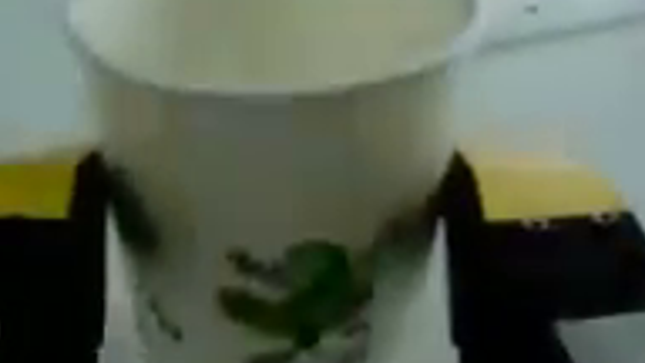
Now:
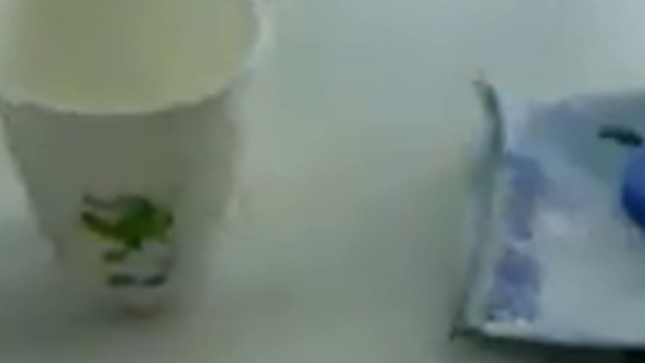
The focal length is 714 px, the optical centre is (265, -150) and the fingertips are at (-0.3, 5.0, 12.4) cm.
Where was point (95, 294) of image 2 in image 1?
out of view
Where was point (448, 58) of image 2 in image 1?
[623, 139]
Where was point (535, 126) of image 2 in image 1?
out of view
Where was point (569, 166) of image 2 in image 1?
out of view
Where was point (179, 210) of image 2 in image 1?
[376, 281]
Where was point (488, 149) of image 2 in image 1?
out of view
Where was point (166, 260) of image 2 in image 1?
[348, 362]
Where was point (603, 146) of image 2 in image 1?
out of view
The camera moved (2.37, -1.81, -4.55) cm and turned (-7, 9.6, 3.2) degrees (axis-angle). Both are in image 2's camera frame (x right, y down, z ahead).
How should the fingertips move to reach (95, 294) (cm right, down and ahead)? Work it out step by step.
In image 1: out of view, so can't triangulate
Depth ≈ 15.5 cm
Right of the camera ≈ -4.4 cm
Down from the camera ≈ 11.5 cm
From the fingertips = (right, down, depth) − fingertips = (-4.4, 11.5, 15.5) − (-0.3, 5.0, 12.4) = (-4.1, 6.5, 3.1) cm
Would closing now pinch that exact spot? no
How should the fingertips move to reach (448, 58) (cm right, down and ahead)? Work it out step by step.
In image 1: (623, 139)
Lens distortion: too large to triangulate
Depth ≈ 27.4 cm
Right of the camera ≈ 7.4 cm
Down from the camera ≈ 8.4 cm
From the fingertips = (right, down, depth) − fingertips = (7.4, 8.4, 27.4) − (-0.3, 5.0, 12.4) = (7.7, 3.4, 15.0) cm
Would closing now pinch that exact spot? no
